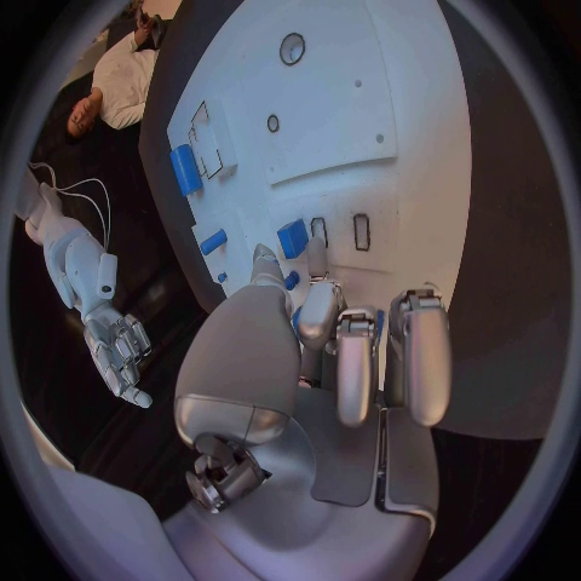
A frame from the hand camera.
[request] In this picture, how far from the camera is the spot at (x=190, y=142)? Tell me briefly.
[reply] Around 16.6 centimeters.
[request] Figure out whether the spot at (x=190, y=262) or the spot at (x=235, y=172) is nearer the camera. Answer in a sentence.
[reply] The spot at (x=235, y=172) is in front.
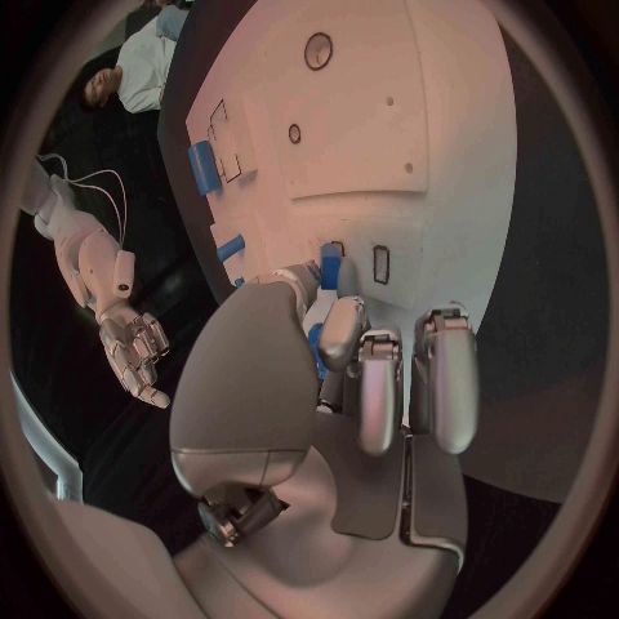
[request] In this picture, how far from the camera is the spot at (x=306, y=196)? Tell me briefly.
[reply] Around 13.6 centimeters.
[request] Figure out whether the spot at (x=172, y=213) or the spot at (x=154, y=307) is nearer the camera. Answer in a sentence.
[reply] The spot at (x=172, y=213) is in front.
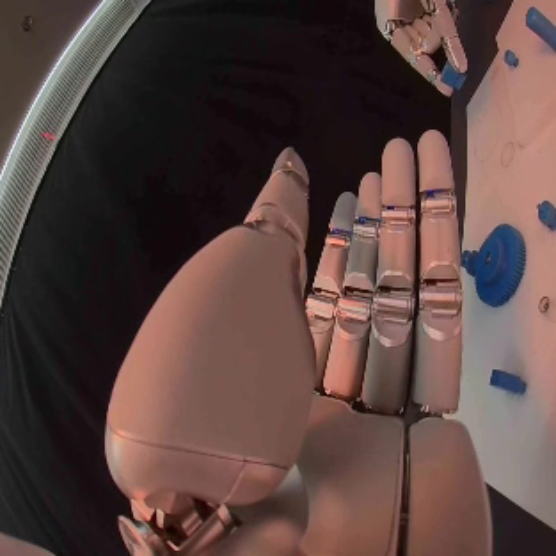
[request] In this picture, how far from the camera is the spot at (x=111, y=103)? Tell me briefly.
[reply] Around 78.8 centimeters.
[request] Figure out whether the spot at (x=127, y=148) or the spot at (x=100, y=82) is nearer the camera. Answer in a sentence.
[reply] The spot at (x=127, y=148) is in front.
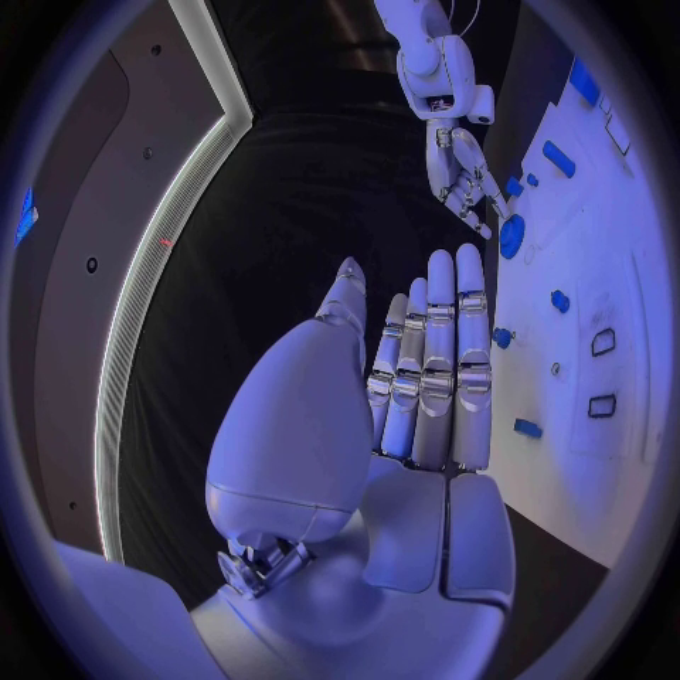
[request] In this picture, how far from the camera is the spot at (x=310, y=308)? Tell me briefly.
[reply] Around 62.0 centimeters.
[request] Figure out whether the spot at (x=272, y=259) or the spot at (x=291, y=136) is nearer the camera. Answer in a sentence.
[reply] The spot at (x=272, y=259) is in front.
